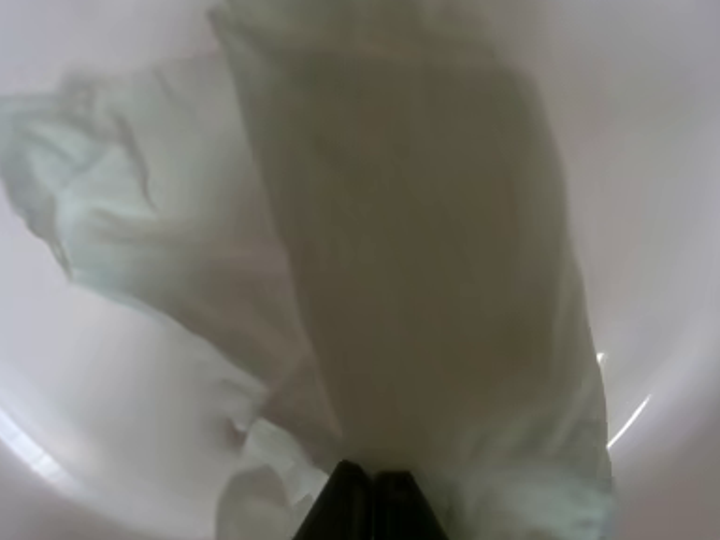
The segment joining the surface at column 313, row 342 and the surface at column 401, row 172 has a length of 1.4 inches.
From the look of it, the surface at column 401, row 172 is 4.1 inches from the camera.
Of the two, the surface at column 313, row 342 and the surface at column 560, row 2, the one nearest the camera is the surface at column 560, row 2.
The surface at column 419, row 127 has a depth from the camera of 4.0 inches.
The surface at column 578, row 120 appears at a camera distance of 3.9 inches.
Measured from the camera, the surface at column 554, row 327 is 4.3 inches away.
From where the picture was taken, the surface at column 416, row 292 is about 4.3 inches away.
